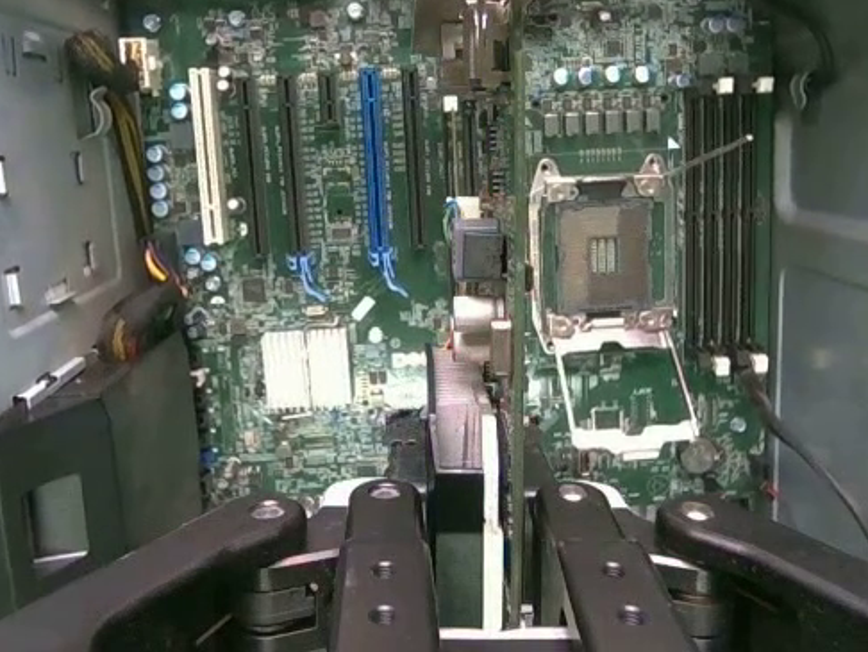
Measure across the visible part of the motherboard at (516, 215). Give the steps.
True size ≈ 31.6 cm
Opposite edges: (155, 221), (766, 212)
Size in pixels = √((766 − 155)² + (221 − 212)²) = 611 px
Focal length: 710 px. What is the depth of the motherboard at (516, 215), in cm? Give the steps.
Depth = focal length × true size ÷ size in pixels = 710 × 31.6 ÷ 611 = 36.7 cm
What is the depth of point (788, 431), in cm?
36.5
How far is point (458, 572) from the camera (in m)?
0.113
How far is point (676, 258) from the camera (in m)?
0.369
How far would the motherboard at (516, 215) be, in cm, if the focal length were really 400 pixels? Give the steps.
Depth = focal length × true size ÷ size in pixels = 400 × 31.6 ÷ 611 = 20.7 cm
